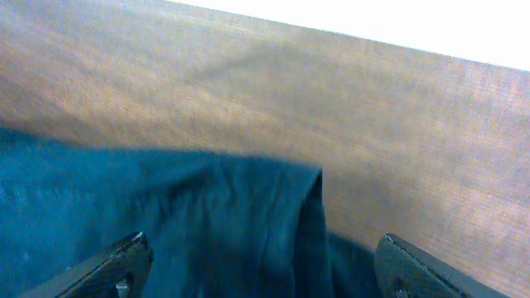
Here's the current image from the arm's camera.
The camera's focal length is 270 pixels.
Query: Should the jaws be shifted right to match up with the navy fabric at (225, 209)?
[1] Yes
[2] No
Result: 2
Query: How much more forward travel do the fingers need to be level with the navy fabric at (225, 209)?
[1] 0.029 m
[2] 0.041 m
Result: 2
